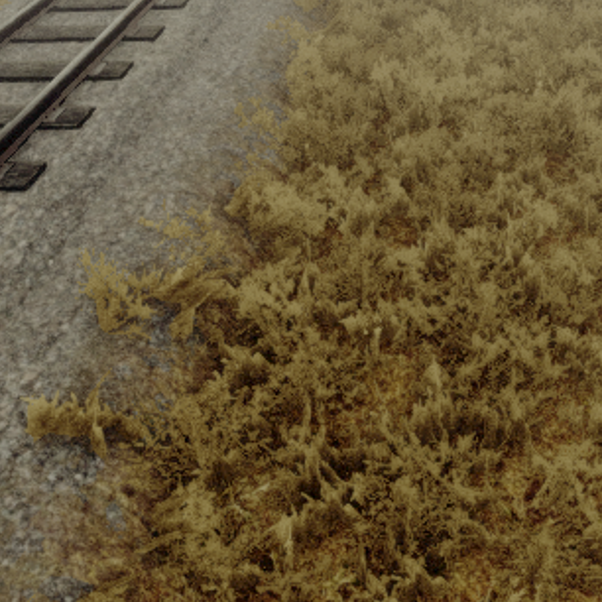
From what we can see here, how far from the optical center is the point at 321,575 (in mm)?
3756

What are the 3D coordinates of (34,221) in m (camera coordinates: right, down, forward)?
(-2.22, -0.69, 5.31)

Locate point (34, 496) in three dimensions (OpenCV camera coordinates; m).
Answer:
(-1.50, 1.08, 3.77)

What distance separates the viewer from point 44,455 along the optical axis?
3.94 metres

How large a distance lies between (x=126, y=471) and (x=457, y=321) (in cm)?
233

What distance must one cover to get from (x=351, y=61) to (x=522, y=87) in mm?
1979

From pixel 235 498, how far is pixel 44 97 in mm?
4562

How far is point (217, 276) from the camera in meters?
4.95

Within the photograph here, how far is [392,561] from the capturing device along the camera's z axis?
143 inches

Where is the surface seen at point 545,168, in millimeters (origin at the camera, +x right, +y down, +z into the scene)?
(2459, -1348, 6098)

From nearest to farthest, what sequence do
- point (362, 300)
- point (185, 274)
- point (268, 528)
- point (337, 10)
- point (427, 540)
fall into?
point (427, 540) → point (268, 528) → point (185, 274) → point (362, 300) → point (337, 10)

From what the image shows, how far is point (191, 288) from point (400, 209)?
87.4 inches

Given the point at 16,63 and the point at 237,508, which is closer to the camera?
the point at 237,508

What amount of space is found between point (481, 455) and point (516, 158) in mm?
3309

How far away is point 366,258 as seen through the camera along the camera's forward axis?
4764 millimetres

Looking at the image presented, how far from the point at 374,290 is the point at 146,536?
2274 millimetres

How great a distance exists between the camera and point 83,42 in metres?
7.83

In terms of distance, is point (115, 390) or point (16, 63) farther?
point (16, 63)

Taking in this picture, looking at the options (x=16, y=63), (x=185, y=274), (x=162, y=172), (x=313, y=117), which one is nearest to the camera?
(x=185, y=274)

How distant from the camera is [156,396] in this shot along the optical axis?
14.3ft

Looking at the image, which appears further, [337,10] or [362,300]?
[337,10]

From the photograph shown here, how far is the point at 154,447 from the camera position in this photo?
3.79 metres

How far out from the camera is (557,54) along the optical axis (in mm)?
7158
